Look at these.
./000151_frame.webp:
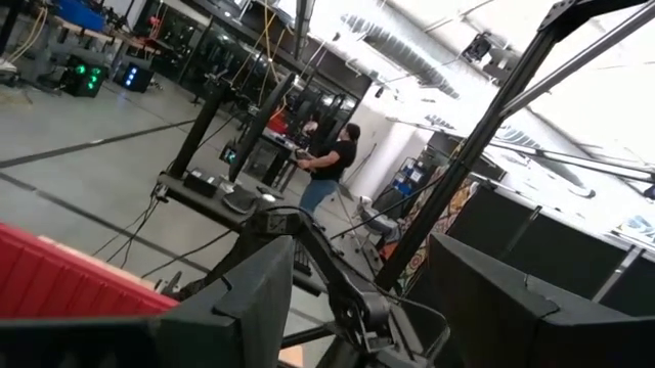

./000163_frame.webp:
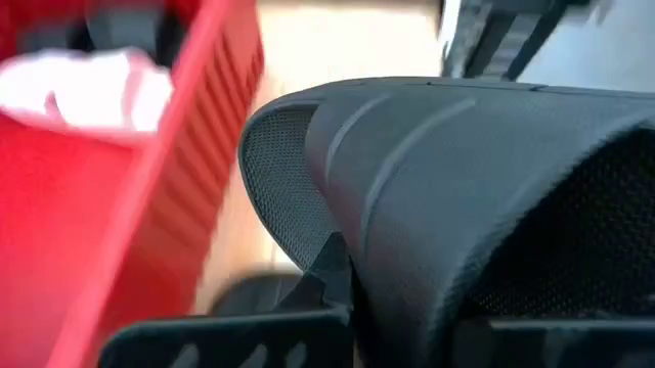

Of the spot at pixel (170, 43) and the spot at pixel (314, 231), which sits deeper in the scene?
spot at pixel (170, 43)
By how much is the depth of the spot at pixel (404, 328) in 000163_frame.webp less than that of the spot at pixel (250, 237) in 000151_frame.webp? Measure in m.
0.57
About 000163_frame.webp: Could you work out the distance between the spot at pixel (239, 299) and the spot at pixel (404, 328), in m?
0.34
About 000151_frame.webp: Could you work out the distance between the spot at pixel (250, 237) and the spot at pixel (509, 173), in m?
5.35
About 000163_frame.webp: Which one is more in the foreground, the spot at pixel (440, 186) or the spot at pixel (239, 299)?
spot at pixel (440, 186)
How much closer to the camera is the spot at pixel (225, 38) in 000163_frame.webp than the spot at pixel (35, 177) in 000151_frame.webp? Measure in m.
2.01
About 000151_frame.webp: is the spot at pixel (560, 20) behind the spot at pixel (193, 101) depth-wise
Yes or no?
No
